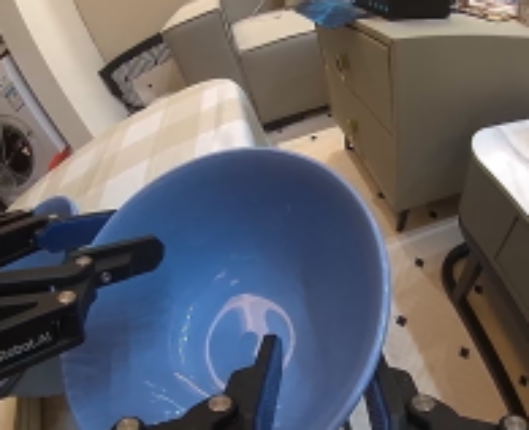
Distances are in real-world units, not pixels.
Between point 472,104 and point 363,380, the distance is 52.8 cm.
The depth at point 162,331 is 17.6 cm.
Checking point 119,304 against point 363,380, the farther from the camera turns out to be point 119,304.
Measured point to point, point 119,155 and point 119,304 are 34.0 cm apart.
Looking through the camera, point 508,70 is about 36.9 cm away.
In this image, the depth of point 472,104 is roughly 42.1 cm.
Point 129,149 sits 44.3 cm from the camera.
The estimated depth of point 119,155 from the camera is 44.2 cm.
